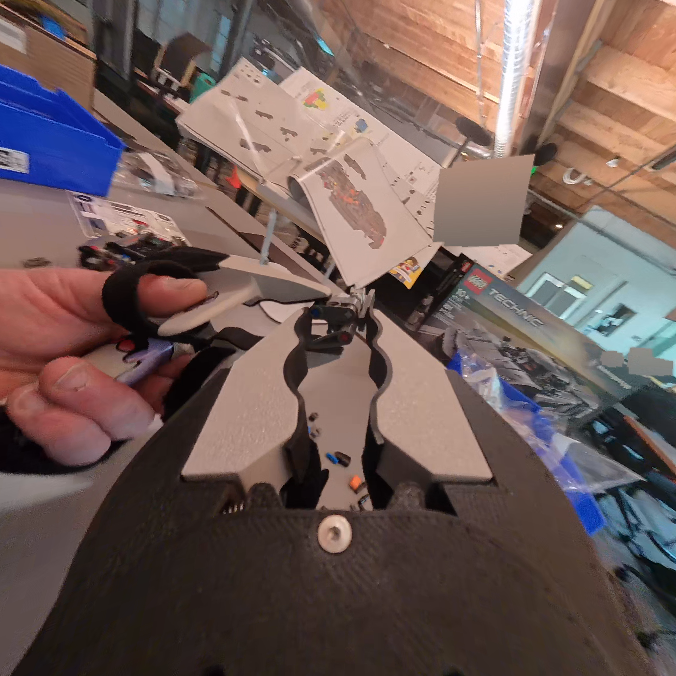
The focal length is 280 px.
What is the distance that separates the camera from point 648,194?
15.787 feet

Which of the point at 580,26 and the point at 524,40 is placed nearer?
the point at 580,26

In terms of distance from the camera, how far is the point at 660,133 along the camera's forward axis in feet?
12.139

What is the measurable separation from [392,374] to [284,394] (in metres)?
0.035

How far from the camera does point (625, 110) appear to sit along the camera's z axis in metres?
3.740

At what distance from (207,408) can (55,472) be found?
121 mm

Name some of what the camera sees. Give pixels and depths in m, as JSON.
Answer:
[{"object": "grey table", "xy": [226, 226], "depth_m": 0.731}, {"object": "open instruction booklet", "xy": [347, 205], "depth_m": 0.483}, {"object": "lego box", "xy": [512, 321], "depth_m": 0.576}, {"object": "plastic bag", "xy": [487, 384], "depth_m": 0.462}, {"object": "small black lego assembly", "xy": [335, 325], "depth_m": 0.142}]

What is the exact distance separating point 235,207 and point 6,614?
0.936 meters

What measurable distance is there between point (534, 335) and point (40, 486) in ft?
2.342

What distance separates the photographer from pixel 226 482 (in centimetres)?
6.1

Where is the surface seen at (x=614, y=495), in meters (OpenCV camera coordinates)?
(2.370, 1.353, 2.431)

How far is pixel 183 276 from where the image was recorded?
15.3 centimetres

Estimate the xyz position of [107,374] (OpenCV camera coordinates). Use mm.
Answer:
(-115, 18, 142)

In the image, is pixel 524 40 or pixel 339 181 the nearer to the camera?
pixel 339 181

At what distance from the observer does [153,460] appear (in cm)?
6.5

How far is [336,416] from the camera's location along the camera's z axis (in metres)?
0.403

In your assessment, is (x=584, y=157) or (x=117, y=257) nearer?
(x=117, y=257)

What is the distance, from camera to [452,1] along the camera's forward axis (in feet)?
11.816
